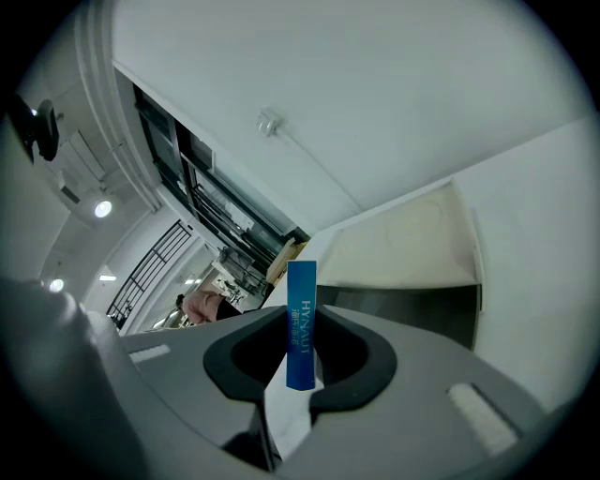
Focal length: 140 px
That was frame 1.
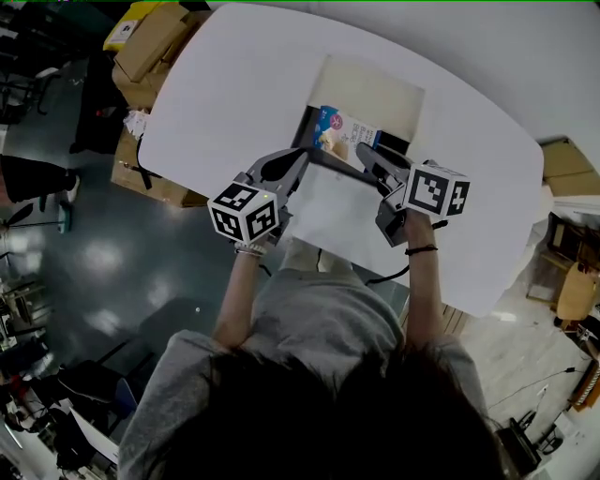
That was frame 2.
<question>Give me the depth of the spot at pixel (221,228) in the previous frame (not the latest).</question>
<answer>312.6 centimetres.</answer>
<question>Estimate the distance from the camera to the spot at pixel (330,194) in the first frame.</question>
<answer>60.2 centimetres.</answer>
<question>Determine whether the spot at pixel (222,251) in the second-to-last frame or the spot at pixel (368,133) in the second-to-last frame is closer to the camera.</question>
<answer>The spot at pixel (368,133) in the second-to-last frame.</answer>
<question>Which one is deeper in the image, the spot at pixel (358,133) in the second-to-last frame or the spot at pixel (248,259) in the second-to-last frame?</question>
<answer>The spot at pixel (248,259) in the second-to-last frame.</answer>
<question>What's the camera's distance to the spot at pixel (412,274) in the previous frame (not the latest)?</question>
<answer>11.5 centimetres.</answer>
